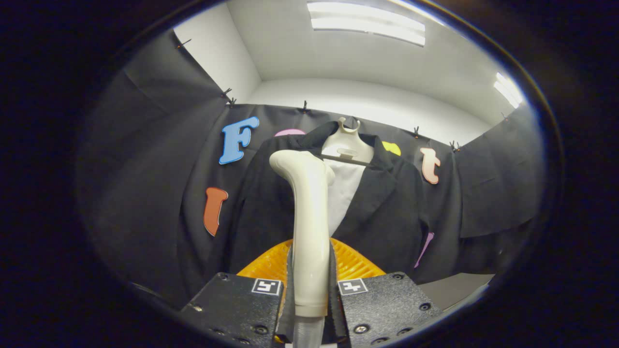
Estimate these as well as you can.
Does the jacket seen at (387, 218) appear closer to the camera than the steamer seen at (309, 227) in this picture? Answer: no
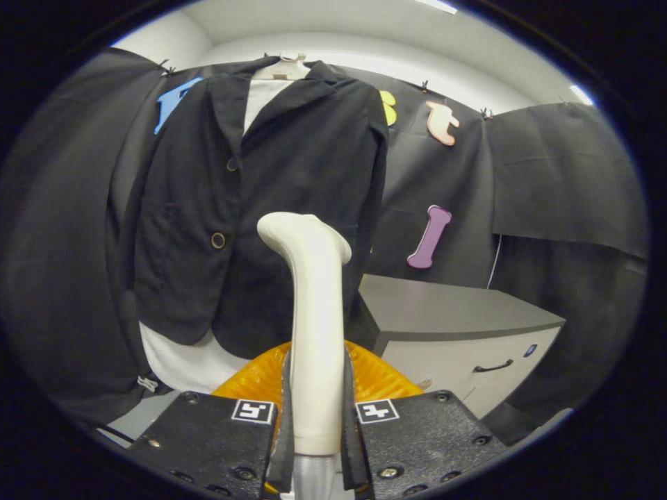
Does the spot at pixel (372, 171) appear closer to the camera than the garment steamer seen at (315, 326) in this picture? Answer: no
